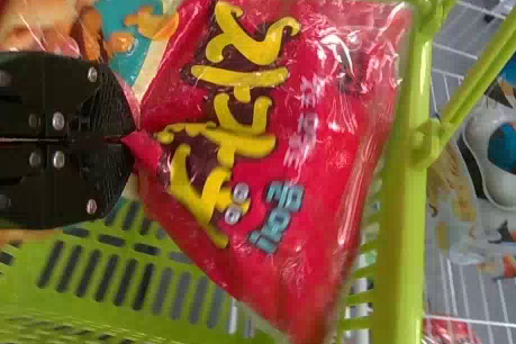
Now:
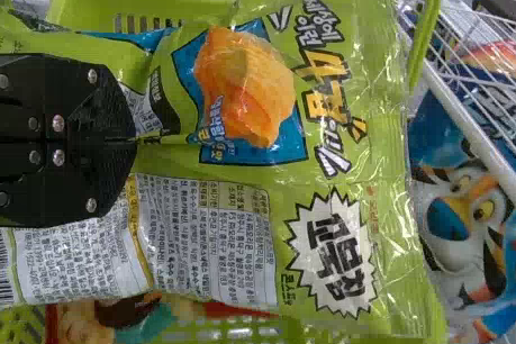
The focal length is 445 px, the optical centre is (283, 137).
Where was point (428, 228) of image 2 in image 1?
[487, 153]
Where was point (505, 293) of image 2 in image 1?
out of view
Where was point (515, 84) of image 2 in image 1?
out of view
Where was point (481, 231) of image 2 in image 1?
out of view
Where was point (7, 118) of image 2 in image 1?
on the gripper
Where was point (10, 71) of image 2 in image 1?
on the gripper
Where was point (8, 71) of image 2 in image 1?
on the gripper
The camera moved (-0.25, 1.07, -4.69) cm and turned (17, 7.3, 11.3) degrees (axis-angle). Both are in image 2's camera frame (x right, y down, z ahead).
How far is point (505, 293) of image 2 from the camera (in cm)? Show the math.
In image 1: out of view, so can't triangulate
Estimated depth ≈ 41.6 cm
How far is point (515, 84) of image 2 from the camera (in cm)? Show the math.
In image 1: out of view, so can't triangulate
Estimated depth ≈ 47.3 cm
